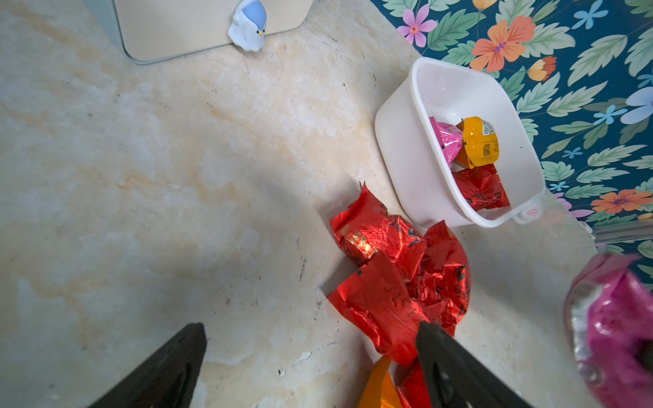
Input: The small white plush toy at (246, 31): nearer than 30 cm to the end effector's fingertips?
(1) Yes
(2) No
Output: 1
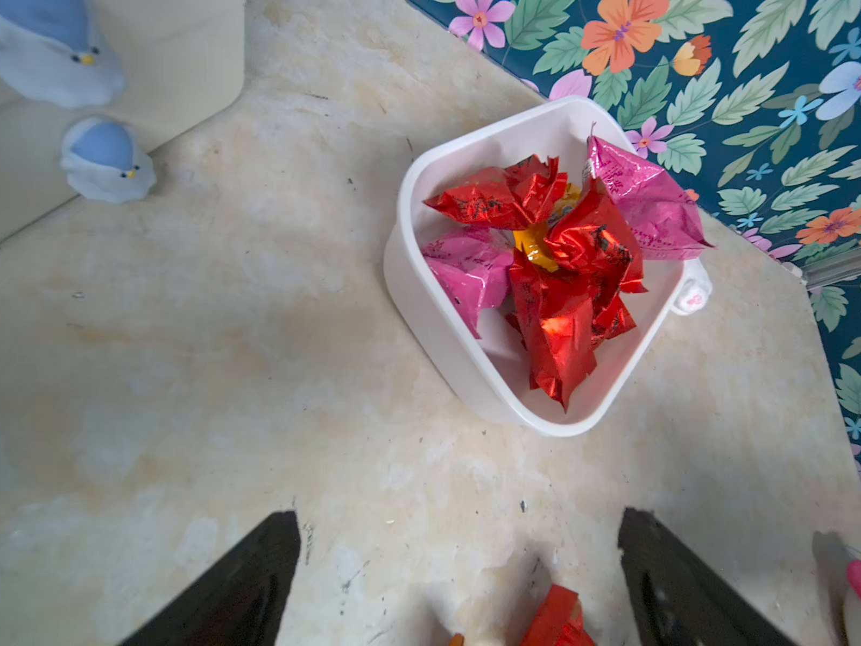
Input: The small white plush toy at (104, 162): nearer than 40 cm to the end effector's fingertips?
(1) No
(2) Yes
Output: 2
